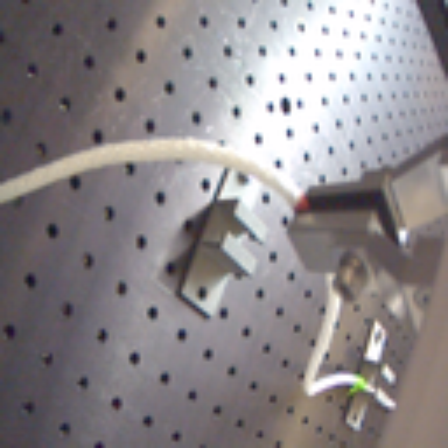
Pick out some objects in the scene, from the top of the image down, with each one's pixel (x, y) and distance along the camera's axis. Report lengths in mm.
gray metal bracket: [218, 253]; 235 mm
gray metal bracket: [358, 404]; 362 mm

